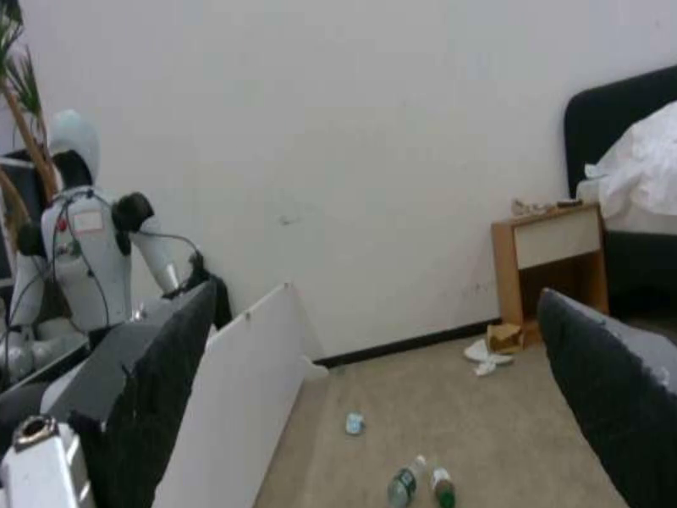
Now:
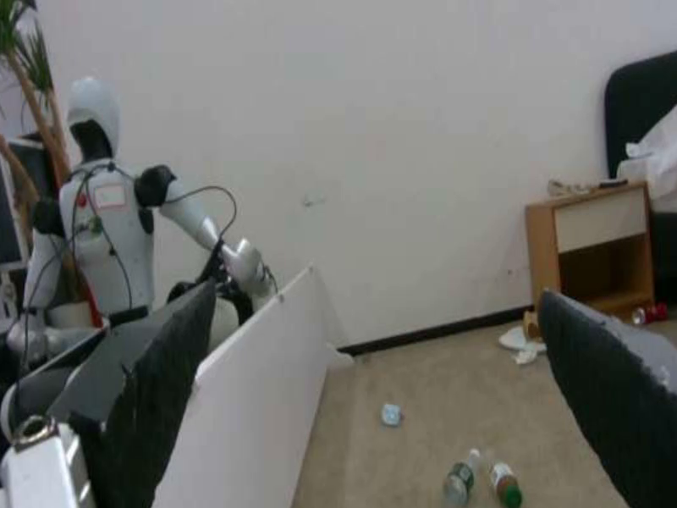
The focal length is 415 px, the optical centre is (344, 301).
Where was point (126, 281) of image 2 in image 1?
[103, 300]
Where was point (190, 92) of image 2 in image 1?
[172, 117]
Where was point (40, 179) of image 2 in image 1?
[30, 198]
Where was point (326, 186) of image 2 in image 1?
[301, 206]
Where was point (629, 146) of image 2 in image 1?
[587, 167]
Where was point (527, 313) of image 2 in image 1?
[490, 327]
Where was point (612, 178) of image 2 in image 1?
[571, 197]
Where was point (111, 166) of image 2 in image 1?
[90, 193]
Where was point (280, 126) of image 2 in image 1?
[257, 149]
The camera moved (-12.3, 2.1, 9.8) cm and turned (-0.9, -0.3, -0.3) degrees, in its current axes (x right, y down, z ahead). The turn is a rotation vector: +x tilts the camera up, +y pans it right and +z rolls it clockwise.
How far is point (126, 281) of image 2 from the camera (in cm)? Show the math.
Same point in image 1: (103, 300)
Lens distortion: small
Corrected for the turn = (103, 300) rotated by (0.9, 0.3, 0.3) degrees = (106, 292)
Parallax in x = 106 - 126 = -20 px
Pixels from centre = 106 - 344 = -238 px
Depth = (focal length * move right - pixels from centre * move ahead) / parallax = (415 * (-12.3) - (-238) * 9.8) / (-20) = (-5104.5 - (-2332.4)) / (-20) = -2772.1 / (-20) = 138.6 cm
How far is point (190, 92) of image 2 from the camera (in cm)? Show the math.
Same point in image 1: (172, 117)
Lens distortion: small, but non-square pixels can throw off triangulation
Estimated depth: about 213.5 cm
